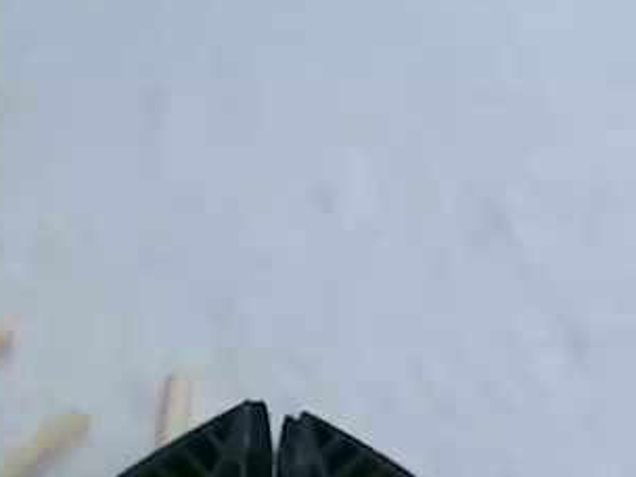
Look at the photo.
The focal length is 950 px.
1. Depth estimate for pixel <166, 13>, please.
About 11.4 inches from the camera.
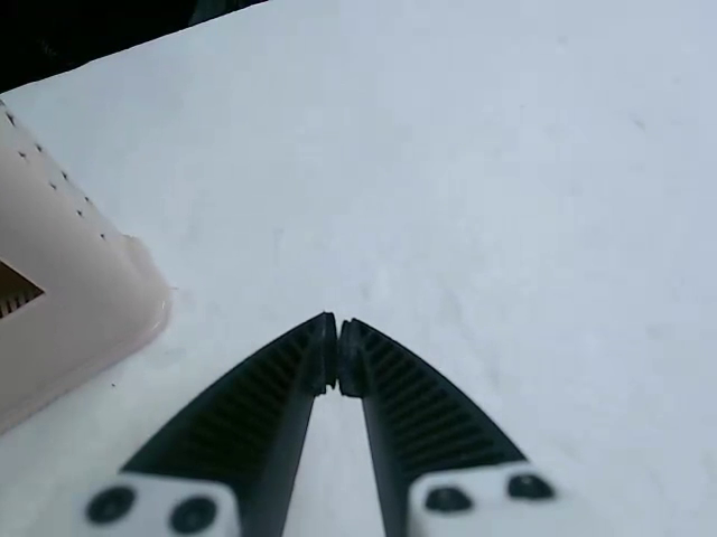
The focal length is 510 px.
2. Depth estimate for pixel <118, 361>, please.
About 9.7 inches from the camera.
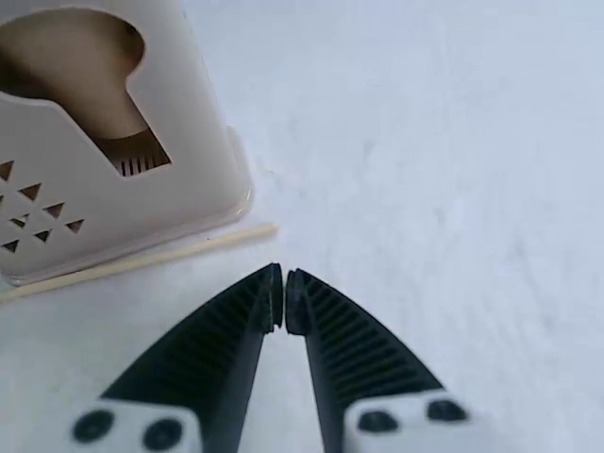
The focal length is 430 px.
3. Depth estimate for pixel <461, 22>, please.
About 12.1 inches from the camera.
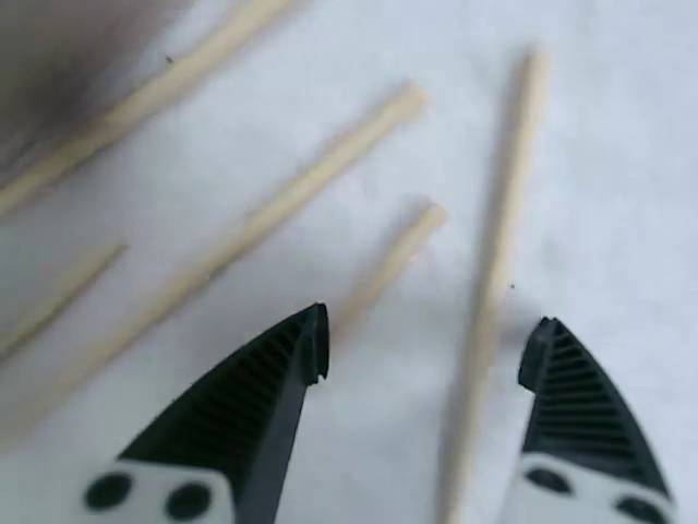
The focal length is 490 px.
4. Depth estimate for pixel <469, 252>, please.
About 5.2 inches from the camera.
